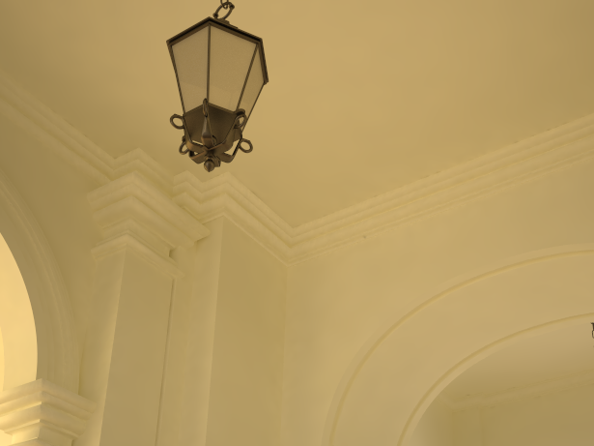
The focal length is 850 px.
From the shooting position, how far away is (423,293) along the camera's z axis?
742 cm

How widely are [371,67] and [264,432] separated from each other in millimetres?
3158

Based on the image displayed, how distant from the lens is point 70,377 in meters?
6.54

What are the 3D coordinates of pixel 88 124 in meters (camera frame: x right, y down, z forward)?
(-1.73, -0.78, 7.49)

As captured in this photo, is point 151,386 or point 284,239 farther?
point 284,239

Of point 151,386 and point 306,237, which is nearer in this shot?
point 151,386

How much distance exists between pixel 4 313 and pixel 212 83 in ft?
11.5

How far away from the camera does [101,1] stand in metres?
6.49

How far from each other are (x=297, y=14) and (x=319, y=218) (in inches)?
93.2

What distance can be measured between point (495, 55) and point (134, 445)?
405 centimetres

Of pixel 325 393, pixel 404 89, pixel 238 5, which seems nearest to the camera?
pixel 238 5

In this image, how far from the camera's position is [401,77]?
6.90m

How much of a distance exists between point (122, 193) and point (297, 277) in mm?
1962

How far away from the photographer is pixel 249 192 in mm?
8078

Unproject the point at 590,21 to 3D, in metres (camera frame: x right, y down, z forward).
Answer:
(2.12, -1.42, 6.39)

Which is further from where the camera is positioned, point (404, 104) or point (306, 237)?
point (306, 237)

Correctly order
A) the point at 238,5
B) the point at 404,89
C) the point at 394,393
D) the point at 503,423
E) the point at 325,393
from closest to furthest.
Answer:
the point at 238,5 < the point at 404,89 < the point at 325,393 < the point at 394,393 < the point at 503,423

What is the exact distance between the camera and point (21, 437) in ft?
20.4

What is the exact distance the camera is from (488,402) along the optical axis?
11.5m

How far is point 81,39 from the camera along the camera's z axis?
266 inches

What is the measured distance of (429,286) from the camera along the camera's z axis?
7413 mm

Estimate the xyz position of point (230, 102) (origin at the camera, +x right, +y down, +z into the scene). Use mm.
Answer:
(-292, -521, 3987)

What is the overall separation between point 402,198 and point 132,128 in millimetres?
2436
